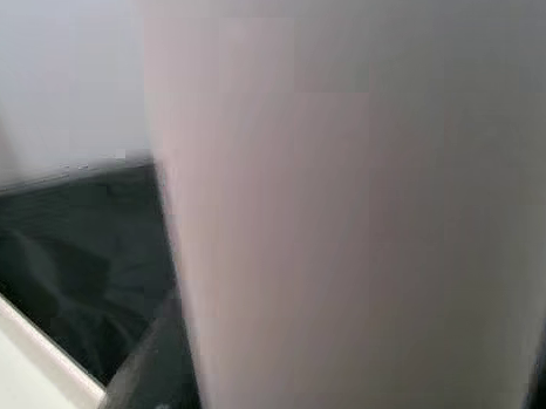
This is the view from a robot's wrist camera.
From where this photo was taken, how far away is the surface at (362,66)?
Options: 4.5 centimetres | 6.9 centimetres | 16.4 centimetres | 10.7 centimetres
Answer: 4.5 centimetres
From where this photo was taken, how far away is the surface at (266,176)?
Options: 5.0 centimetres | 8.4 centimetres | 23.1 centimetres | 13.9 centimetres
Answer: 5.0 centimetres
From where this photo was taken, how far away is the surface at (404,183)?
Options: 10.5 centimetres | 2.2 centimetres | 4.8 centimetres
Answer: 4.8 centimetres
